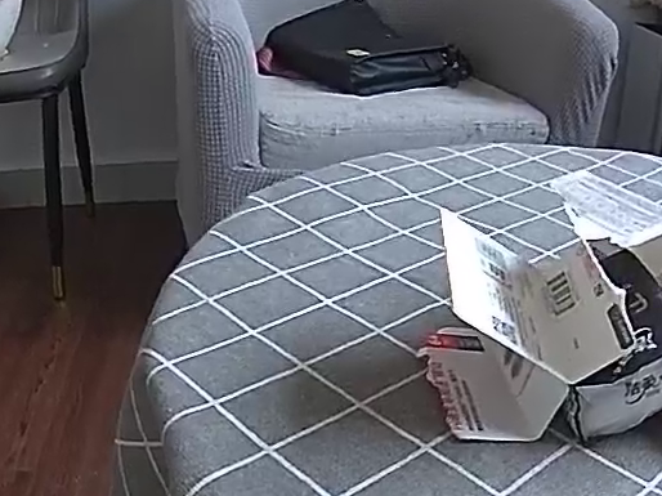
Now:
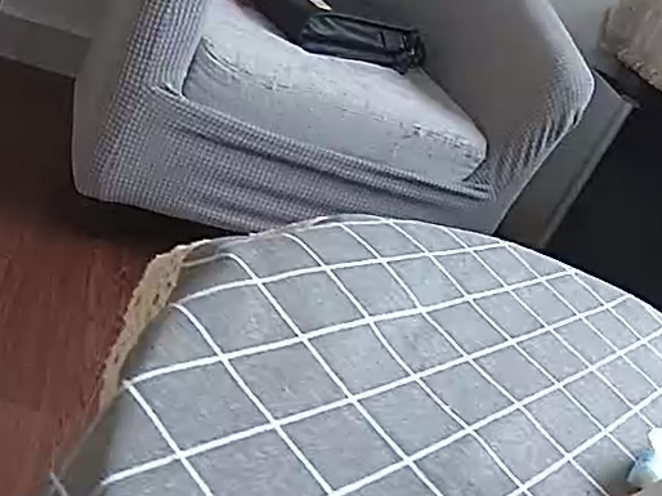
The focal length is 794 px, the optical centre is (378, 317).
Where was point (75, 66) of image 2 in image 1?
[172, 187]
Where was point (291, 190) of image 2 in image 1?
hidden
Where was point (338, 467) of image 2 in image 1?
[333, 287]
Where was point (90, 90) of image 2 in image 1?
[187, 199]
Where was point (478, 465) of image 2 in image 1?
hidden
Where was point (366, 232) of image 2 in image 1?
[364, 162]
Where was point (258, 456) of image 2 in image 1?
[268, 291]
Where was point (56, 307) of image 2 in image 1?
hidden
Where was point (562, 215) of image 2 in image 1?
hidden
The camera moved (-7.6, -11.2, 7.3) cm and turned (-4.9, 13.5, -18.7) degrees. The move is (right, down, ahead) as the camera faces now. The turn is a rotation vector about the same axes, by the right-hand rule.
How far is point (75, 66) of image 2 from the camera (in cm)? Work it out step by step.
Match in image 1: (172, 187)
Lens distortion: too large to triangulate
Depth by eye ~ 153.8 cm
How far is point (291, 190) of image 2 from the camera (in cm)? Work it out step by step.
Match in image 1: hidden, so can't triangulate
Depth by eye ~ 112.6 cm
